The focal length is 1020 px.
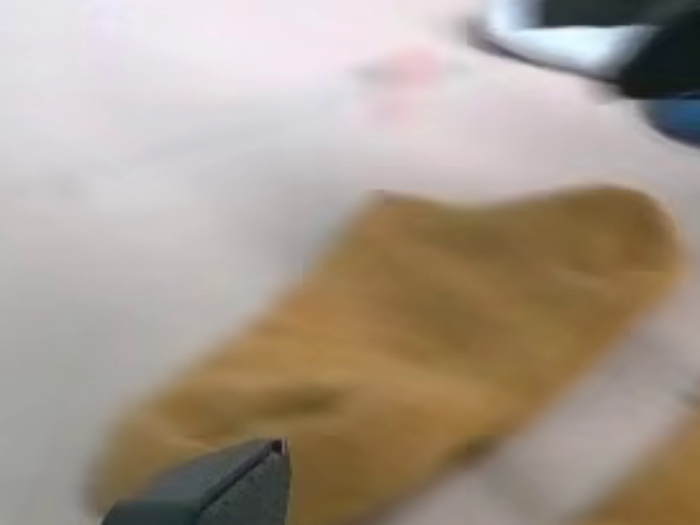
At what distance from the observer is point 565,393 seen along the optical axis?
23.5 cm

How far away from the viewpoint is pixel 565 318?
0.249 meters

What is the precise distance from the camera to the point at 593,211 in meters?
0.275

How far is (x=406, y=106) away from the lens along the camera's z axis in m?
0.401

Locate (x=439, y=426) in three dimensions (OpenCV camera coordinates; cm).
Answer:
(1.9, 3.5, 21.1)

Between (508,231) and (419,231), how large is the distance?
25 millimetres

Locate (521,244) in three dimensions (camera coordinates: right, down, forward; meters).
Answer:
(0.047, -0.005, 0.276)

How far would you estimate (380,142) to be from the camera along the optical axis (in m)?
0.371

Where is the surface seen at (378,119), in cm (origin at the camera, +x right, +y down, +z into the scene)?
(1.2, -5.3, 39.1)

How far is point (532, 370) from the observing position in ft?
0.770

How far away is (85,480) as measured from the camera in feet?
0.701

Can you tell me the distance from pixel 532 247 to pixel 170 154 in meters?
0.147

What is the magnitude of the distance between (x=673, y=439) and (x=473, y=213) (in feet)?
0.343

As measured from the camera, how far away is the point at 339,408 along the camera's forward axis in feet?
0.683

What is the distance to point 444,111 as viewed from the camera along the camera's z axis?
396mm
